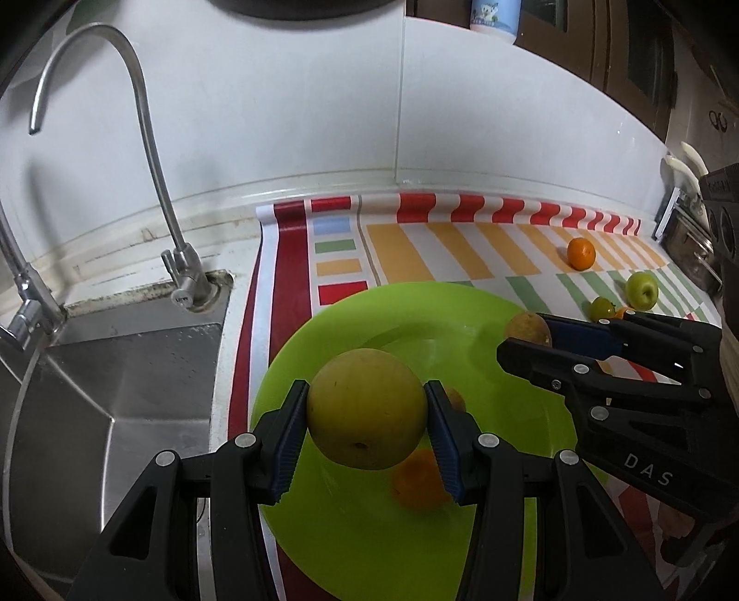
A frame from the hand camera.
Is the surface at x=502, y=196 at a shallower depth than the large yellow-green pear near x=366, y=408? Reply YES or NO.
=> NO
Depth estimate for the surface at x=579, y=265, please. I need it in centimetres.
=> 26.8 centimetres
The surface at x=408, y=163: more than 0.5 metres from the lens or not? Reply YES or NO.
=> NO
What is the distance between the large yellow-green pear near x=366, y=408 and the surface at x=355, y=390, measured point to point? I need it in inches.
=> 0.3 inches
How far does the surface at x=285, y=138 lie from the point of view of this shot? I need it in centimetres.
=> 24.3 centimetres
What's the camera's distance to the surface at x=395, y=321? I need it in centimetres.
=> 19.7 centimetres
